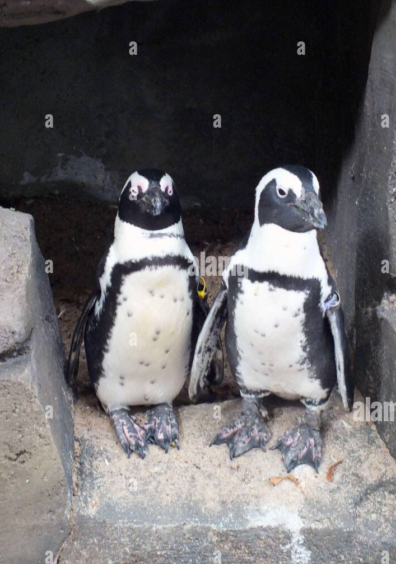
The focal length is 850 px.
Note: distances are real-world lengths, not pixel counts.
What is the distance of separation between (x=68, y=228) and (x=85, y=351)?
1.26m

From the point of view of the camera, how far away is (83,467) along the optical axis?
313 cm

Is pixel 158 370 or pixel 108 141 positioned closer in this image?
pixel 158 370

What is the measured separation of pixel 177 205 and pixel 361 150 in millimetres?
786

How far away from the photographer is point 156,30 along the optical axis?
4.47 metres

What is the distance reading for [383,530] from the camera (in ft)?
9.61

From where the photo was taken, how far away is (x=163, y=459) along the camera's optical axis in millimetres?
3259

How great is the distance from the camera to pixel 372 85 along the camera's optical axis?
10.6ft

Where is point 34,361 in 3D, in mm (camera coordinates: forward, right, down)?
(2807, -540, 262)

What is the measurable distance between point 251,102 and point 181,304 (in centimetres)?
169

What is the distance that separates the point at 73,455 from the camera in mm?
3146

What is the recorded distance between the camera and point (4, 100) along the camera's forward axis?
4480mm

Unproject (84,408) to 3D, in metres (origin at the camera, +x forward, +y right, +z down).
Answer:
(3.52, -0.47, 0.53)

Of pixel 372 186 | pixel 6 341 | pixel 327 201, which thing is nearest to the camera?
pixel 6 341

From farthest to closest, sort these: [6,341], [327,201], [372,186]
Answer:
[327,201], [372,186], [6,341]

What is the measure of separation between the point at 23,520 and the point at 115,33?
2.65 meters

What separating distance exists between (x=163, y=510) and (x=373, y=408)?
937 millimetres

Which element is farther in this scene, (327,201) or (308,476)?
(327,201)

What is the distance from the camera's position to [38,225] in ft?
15.0

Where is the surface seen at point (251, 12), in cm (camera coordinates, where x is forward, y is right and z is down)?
(443, 28, -141)

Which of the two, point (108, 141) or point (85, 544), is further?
point (108, 141)

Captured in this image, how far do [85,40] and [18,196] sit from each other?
2.99 feet

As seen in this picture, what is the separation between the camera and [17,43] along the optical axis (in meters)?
4.42
